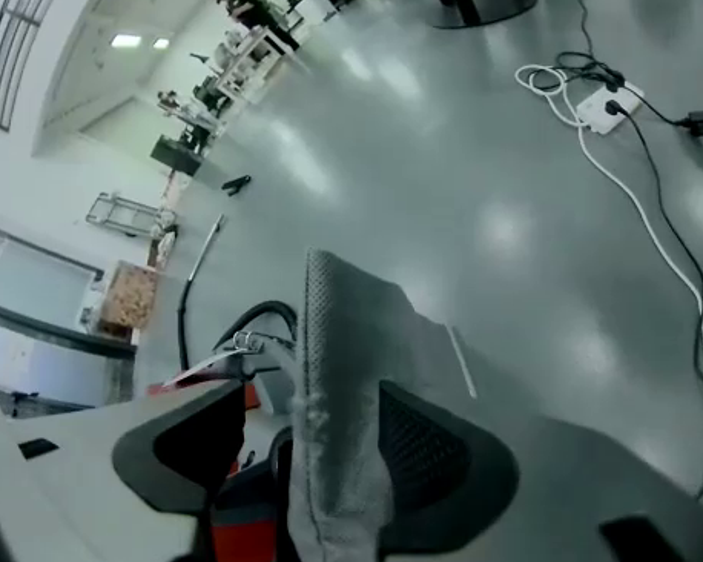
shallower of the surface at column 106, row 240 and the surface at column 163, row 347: The surface at column 163, row 347.
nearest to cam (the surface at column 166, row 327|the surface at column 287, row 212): The surface at column 287, row 212.
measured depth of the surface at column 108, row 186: 6.7ft.
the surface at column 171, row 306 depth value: 4.7ft.
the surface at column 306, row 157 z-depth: 3.1ft.
